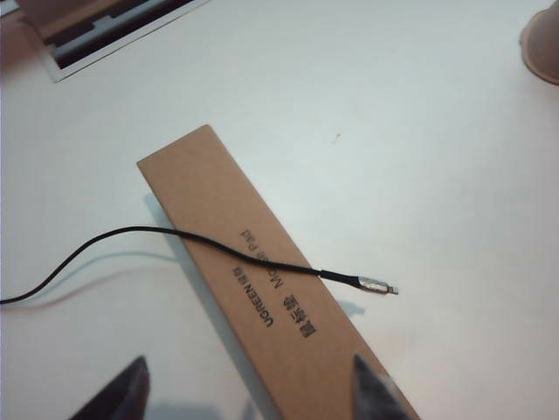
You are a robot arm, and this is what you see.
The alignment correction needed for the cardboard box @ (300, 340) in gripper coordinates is 0.02 meters right and 0.11 meters down.
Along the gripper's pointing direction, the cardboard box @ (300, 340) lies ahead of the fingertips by 0.11 meters.
